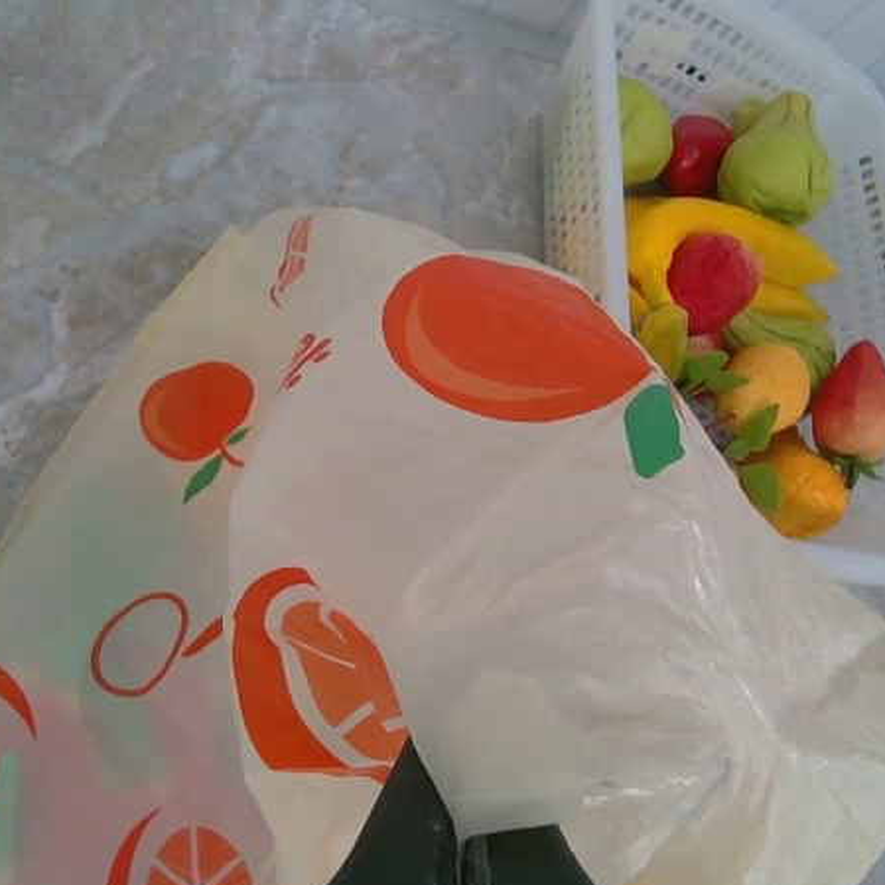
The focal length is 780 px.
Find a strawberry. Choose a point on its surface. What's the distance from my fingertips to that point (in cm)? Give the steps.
Where the fingertips would meet: at (458, 742), depth ≈ 9.6 cm
Strawberry: at (854, 405), depth ≈ 44.7 cm
Forward = object depth - fingertip depth = 44.7 - 9.6 = 35.1 cm
Right of the fingertips ≈ 23.6 cm
Down from the fingertips ≈ -7.5 cm
Straight-line distance = √(forward² + right² + down²) = √(35.1² + 23.6² + (-7.5)²) = 43.0 cm
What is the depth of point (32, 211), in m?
0.333
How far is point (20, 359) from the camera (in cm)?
31.7
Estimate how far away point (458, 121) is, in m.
0.470
